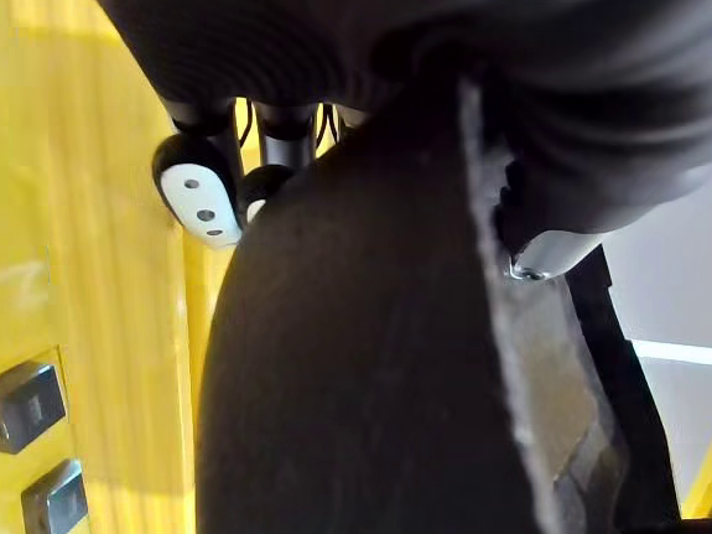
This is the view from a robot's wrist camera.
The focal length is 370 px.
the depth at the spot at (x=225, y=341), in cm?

about 8.0 centimeters

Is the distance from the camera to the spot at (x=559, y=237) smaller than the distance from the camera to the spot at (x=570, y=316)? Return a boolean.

true

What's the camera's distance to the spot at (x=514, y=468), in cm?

about 4.6 centimeters

